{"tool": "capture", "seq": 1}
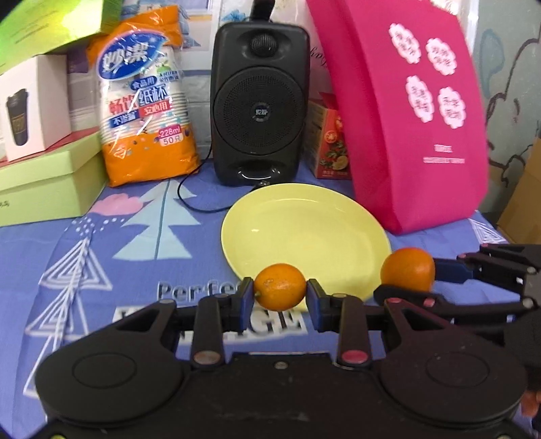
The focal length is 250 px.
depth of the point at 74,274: 196 mm
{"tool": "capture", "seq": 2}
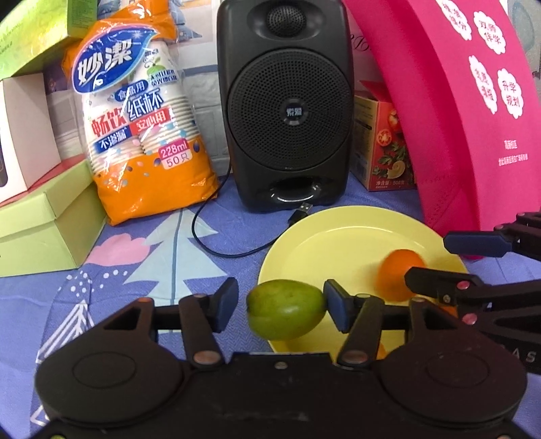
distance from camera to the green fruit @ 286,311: 119 mm
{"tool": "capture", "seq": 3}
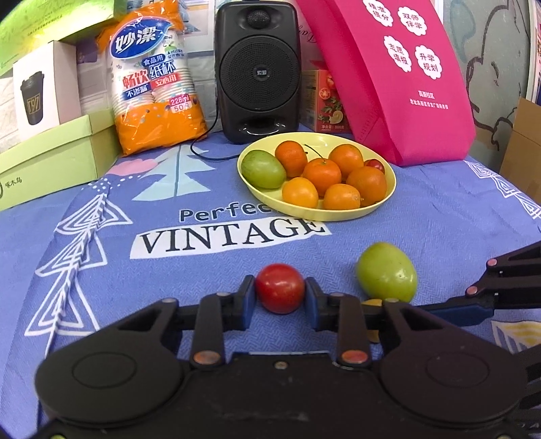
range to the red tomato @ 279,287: 133 mm
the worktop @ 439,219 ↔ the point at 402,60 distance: 277 mm
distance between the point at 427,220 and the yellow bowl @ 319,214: 120 mm
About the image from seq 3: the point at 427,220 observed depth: 232 mm
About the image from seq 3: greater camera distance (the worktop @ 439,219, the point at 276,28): the point at 276,28
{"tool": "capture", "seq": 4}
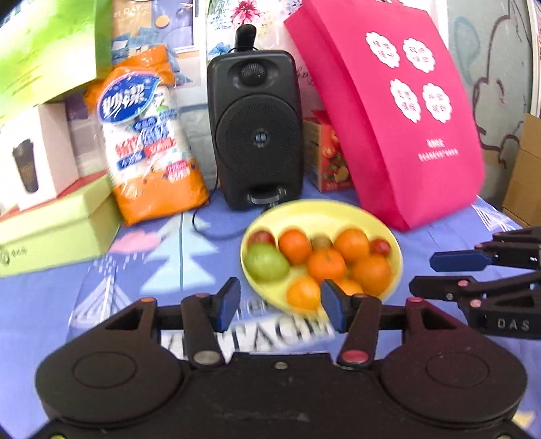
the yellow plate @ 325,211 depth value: 344 mm
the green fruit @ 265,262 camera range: 247 mm
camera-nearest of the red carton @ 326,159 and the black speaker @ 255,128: the black speaker
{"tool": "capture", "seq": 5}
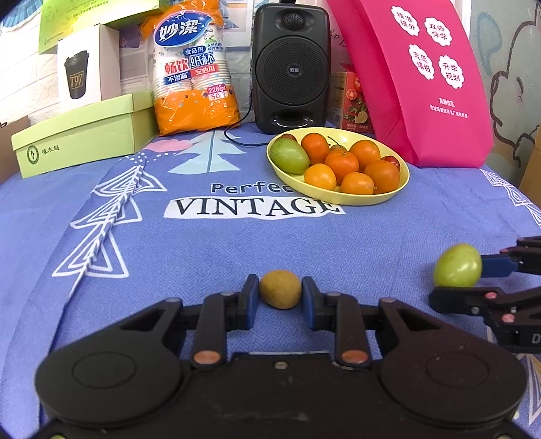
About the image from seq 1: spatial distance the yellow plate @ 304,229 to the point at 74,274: 267 mm
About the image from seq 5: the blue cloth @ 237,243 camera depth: 194 mm
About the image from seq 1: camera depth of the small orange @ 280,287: 137 mm
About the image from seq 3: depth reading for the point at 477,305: 103 mm
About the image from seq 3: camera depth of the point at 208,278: 168 mm
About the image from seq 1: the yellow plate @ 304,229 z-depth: 295 mm
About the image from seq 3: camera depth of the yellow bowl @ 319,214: 220 mm
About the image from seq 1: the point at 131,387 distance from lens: 43 mm
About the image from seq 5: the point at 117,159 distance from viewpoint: 315 mm
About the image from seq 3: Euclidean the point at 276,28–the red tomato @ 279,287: 348 mm
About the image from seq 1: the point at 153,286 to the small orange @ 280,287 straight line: 142 mm
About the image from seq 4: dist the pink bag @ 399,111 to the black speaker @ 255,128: 204 mm
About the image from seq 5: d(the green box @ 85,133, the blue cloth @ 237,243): 320 mm
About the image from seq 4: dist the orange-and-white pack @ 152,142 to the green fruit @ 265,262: 242 mm
